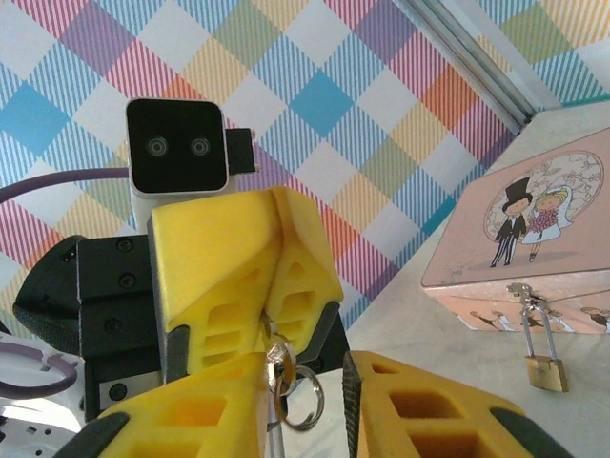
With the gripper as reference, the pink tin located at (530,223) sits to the right.
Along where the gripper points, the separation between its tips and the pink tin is 25.5 cm.
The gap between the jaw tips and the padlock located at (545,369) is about 32.0 cm.
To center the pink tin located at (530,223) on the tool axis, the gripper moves 21.7 cm right and 7.9 cm down.
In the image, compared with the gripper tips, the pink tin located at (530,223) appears higher.
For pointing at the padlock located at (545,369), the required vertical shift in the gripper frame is down.
